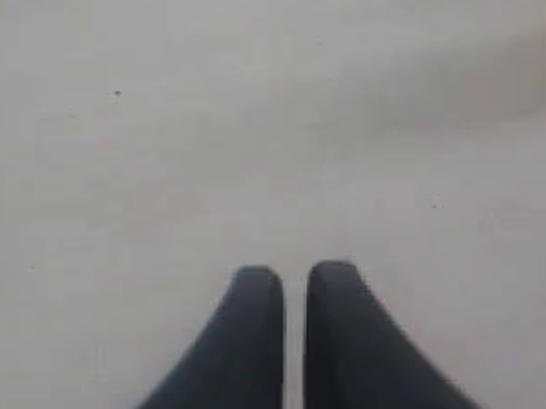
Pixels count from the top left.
I want to know how far the spot at pixel column 88, row 150 is from the camera. Answer in mm. A rough figure will do.
443mm
What's the additional depth of the spot at pixel column 83, row 101 compared with the spot at pixel column 320, row 397 in mm? A rough figure will do.
381mm
Is it more than 830mm from the camera to the spot at pixel column 307, row 141? (yes/no)
No
the spot at pixel column 441, row 15 further than 300mm from cam
(yes/no)
Yes
What's the distance to the spot at pixel column 338, row 340 from the camera position in mm? A rough figure will do.
93mm
How far from the spot at pixel column 320, row 397 is the spot at pixel column 307, row 141 in mm? A rough figure will do.
334mm
